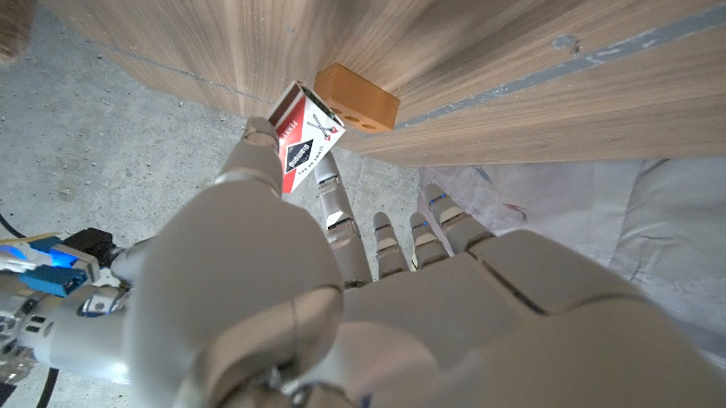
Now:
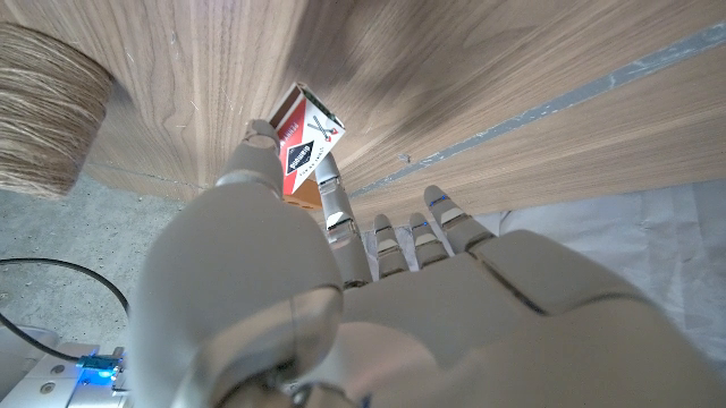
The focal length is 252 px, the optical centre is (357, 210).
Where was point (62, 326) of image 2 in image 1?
[123, 227]
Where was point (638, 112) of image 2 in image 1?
out of view
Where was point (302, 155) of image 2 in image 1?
moved
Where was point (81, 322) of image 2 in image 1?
[138, 225]
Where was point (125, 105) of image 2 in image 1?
out of view
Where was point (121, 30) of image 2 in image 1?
out of view
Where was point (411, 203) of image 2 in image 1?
[508, 136]
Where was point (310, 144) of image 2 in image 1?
moved
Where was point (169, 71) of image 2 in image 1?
out of view
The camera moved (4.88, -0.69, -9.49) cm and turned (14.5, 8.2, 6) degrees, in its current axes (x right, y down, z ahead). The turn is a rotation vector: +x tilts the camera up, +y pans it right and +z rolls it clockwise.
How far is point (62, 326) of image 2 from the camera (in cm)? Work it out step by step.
Same point in image 1: (123, 227)
Lens distortion: small, but non-square pixels can throw off triangulation
Depth by eye ≈ 57.4 cm
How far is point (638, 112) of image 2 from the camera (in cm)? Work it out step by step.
Same point in image 1: out of view, so can't triangulate
Depth by eye ≈ 20.0 cm
